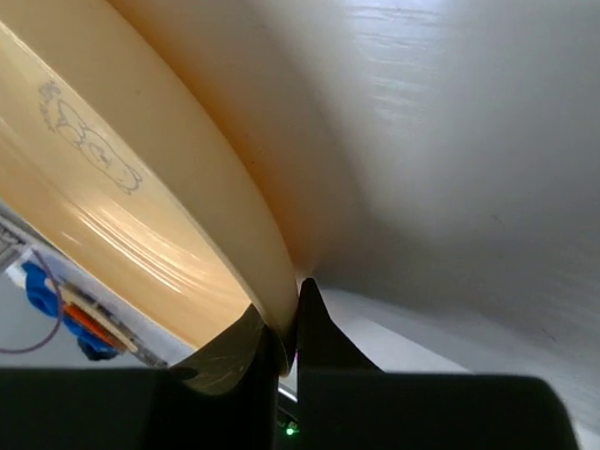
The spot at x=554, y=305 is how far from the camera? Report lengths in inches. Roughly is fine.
3 inches.
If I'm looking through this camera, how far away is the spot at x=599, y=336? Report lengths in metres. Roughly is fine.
0.08 metres.
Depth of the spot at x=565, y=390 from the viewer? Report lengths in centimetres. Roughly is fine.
11 centimetres.
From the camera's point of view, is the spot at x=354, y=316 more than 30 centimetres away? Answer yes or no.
No.
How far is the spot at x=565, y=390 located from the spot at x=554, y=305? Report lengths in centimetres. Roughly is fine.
4 centimetres.
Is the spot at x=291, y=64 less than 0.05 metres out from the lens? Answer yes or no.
No.
